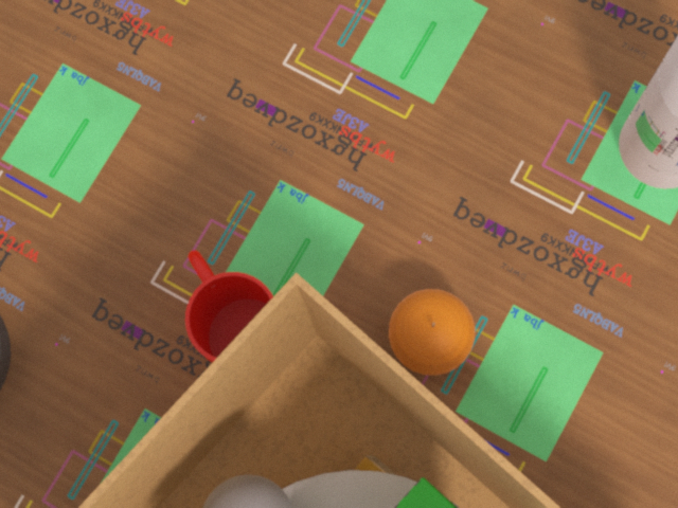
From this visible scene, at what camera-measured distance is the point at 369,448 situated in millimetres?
936

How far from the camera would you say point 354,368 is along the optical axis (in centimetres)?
95.0

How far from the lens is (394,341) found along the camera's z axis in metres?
0.911

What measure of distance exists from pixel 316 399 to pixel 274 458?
0.058 metres

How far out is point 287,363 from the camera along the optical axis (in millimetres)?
942

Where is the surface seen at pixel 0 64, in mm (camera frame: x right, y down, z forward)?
(-301, -169, 1026)

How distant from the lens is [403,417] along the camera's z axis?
3.084 ft

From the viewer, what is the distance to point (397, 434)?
937 millimetres

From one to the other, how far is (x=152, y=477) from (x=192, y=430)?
0.045m

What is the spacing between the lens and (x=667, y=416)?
3.066 ft

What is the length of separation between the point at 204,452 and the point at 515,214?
324 mm

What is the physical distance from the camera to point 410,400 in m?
0.811

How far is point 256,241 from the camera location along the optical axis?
98.0cm

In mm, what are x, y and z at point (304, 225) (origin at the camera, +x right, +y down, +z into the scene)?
(-29, -24, 982)

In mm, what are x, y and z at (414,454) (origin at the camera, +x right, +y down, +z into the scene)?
(61, 162, 933)
